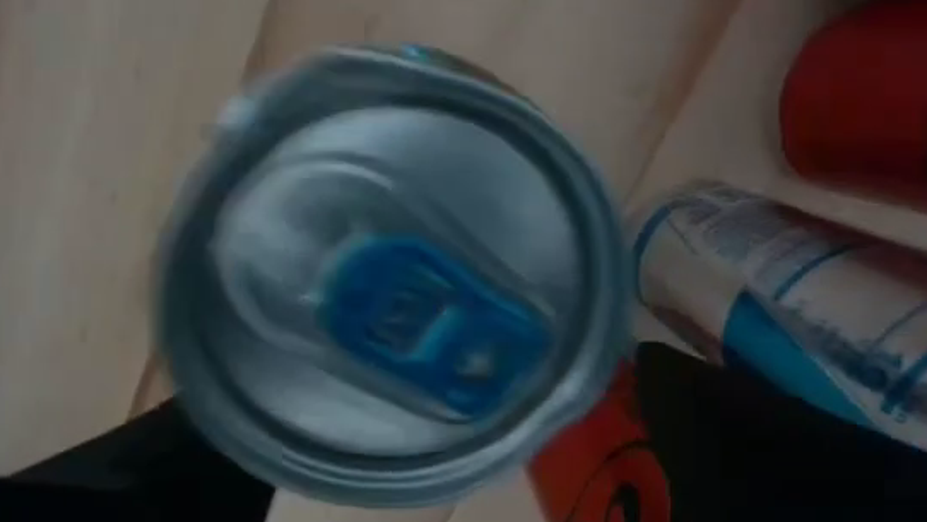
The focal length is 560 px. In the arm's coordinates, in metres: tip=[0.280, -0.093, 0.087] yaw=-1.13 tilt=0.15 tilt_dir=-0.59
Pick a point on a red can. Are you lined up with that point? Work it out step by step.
Red can: at (873, 101)
Spot straight below the gripper: (473, 369)
Offset right in the image ≈ 0.125 m
Offset up in the image ≈ 0.052 m
Image right, in the arm's axes = (cos(yaw), sin(yaw)) = (cos(-1.13), sin(-1.13)) = (0.427, -0.904)
Image up, in the arm's axes = (-sin(yaw), cos(yaw)) = (0.904, 0.427)
Move = offset right · image right + offset up · image up = 0.125 · (0.427, -0.904) + 0.052 · (0.904, 0.427) = (0.100, -0.091) m
New position = tip + move = (0.280, -0.093) + (0.100, -0.091) = (0.380, -0.184) m
Distance to move = √(0.100² + (-0.091)²) = 0.135 m
Lined up (within 0.02 m)? 0.135 ≥ 0.02, so no
